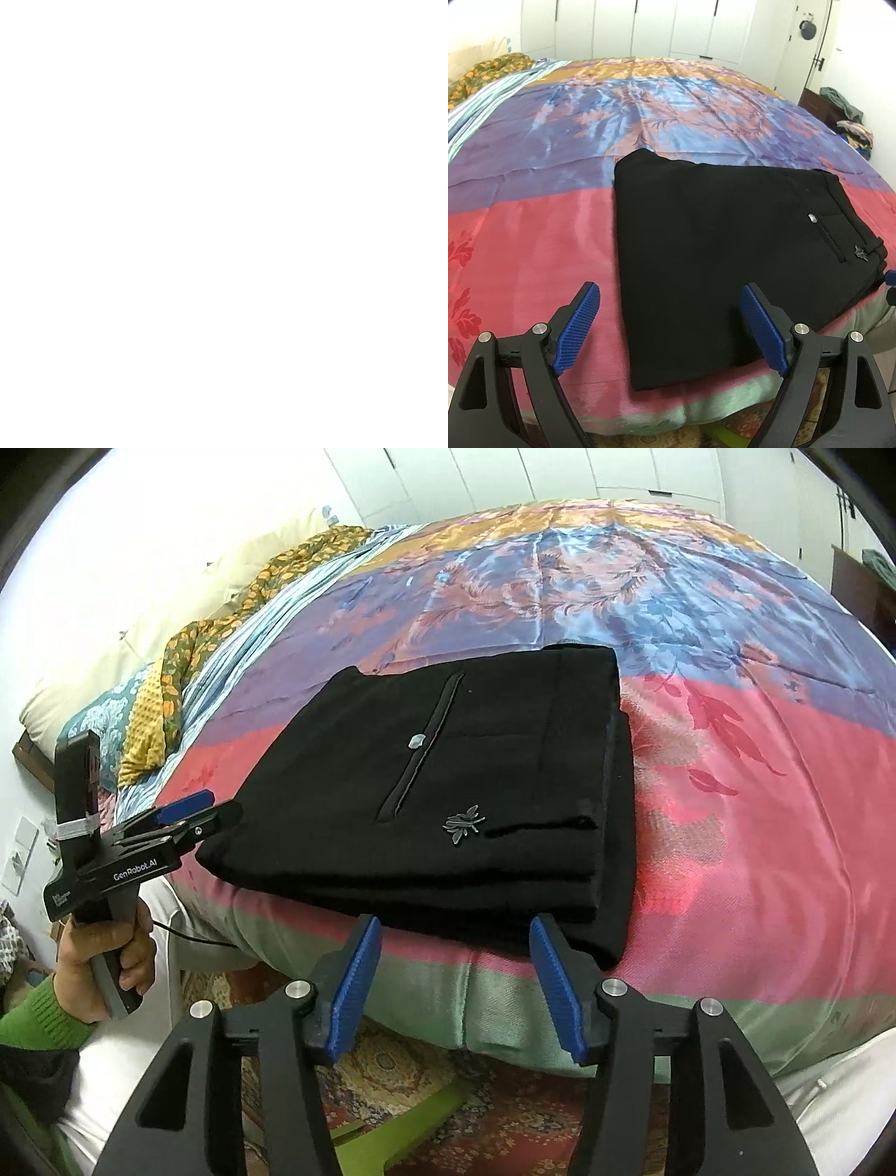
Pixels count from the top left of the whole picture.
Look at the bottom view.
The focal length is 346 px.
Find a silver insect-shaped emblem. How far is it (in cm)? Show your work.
Position in the image: (463, 824)
Edges: (449, 833), (480, 816)
Span in the image = √((480 - 449)² + (833 - 816)²) = 35 px
Real span ≈ 1.6 cm
Distance from the camera = focal length · real span / span in the image = 346 · 1.6 / 35 = 15.8 cm
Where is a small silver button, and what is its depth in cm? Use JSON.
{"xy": [415, 739], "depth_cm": 20.0}
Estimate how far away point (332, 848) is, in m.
0.166
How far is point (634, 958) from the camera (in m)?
0.129
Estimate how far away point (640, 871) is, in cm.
14.9
